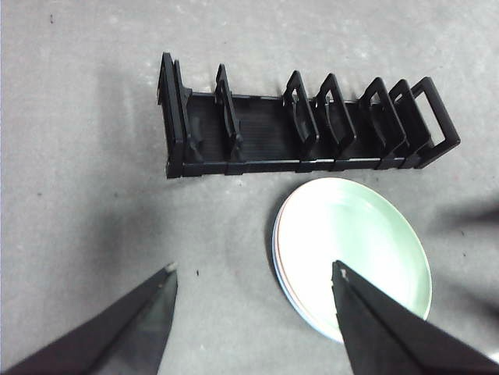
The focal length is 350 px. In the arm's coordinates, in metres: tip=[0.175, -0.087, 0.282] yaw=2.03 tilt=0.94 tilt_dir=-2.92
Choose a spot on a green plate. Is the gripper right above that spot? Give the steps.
Green plate: at (355, 249)
Spot straight below the gripper: (171, 356)
Error right in the image ≈ 0.218 m
Error up in the image ≈ 0.129 m
Image right, in the arm's axes = (cos(yaw), sin(yaw)) = (cos(2.03), sin(2.03)) = (-0.443, 0.896)
Image up, in the arm's axes = (-sin(yaw), cos(yaw)) = (-0.896, -0.443)
Move = error right * image right + error up * image up = 0.218 * (-0.443, 0.896) + 0.129 * (-0.896, -0.443) = (-0.212, 0.138) m
New position = tip + move = (0.175, -0.087) + (-0.212, 0.138) = (-0.037, 0.051) m
Length of the move = sqrt((-0.212)^2 + 0.138^2) = 0.253 m
Lined up (within 0.02 m)? 0.253 >= 0.02, so no
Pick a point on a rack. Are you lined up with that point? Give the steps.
Rack: at (303, 125)
Spot straight below the gripper: (171, 356)
Error right in the image ≈ 0.134 m
Error up in the image ≈ 0.274 m
Image right, in the arm's axes = (cos(yaw), sin(yaw)) = (cos(2.03), sin(2.03)) = (-0.443, 0.896)
Image up, in the arm's axes = (-sin(yaw), cos(yaw)) = (-0.896, -0.443)
Move = error right * image right + error up * image up = 0.134 * (-0.443, 0.896) + 0.274 * (-0.896, -0.443) = (-0.305, -0.001) m
New position = tip + move = (0.175, -0.087) + (-0.305, -0.001) = (-0.130, -0.088) m
Length of the move = sqrt((-0.305)^2 + (-0.001)^2) = 0.305 m
Lined up (within 0.02 m)? 0.305 >= 0.02, so no
